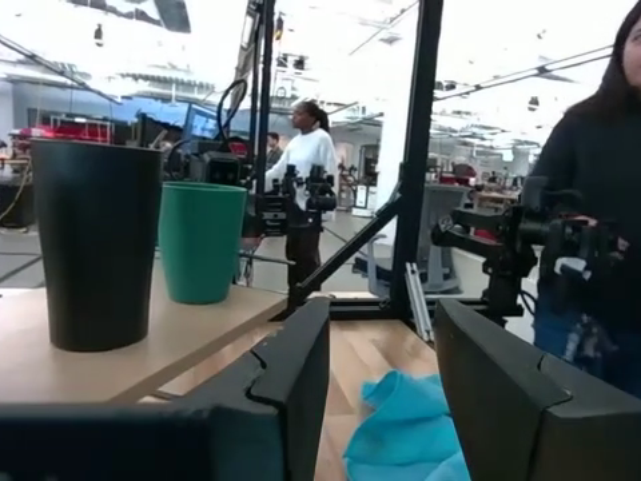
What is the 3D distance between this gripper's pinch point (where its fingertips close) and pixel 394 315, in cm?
72.5

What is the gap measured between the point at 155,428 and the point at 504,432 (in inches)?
2.24

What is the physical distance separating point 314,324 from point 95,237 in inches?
8.66

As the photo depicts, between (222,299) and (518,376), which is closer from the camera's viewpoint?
(518,376)

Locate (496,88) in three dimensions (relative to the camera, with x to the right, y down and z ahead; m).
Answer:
(1.993, -1.719, 4.772)

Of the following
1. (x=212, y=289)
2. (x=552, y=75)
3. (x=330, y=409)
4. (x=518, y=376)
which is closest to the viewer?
(x=518, y=376)

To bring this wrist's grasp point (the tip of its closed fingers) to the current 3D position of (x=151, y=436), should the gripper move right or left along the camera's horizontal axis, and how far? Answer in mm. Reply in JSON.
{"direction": "left", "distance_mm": 31}

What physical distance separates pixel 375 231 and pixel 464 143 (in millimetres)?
4574

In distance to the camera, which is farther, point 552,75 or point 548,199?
point 552,75

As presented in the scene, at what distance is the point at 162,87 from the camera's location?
16.209 ft

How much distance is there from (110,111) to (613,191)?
530.1 centimetres

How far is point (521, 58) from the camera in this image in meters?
4.613

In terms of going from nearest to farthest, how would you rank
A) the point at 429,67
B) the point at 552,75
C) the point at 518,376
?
the point at 518,376, the point at 429,67, the point at 552,75

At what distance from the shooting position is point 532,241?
2.694 ft

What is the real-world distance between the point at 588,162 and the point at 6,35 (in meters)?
5.942

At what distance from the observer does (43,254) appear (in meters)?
0.275

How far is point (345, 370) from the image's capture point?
1.925ft

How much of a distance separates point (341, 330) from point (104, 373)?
20.33 inches

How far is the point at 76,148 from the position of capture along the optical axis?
0.808 feet

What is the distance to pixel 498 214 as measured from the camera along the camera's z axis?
2.909 feet

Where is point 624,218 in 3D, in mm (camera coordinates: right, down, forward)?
(599, -44, 807)

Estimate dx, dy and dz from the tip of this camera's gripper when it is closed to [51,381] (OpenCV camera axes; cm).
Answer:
(-16.3, 5.7, 13.4)

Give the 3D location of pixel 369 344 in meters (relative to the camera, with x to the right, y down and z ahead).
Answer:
(0.078, 0.165, 0.685)

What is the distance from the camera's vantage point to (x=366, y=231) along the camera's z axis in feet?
2.527

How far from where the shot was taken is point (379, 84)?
4890 mm

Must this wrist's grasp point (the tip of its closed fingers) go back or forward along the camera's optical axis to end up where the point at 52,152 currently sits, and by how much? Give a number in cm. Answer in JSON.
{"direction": "forward", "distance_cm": 13.8}
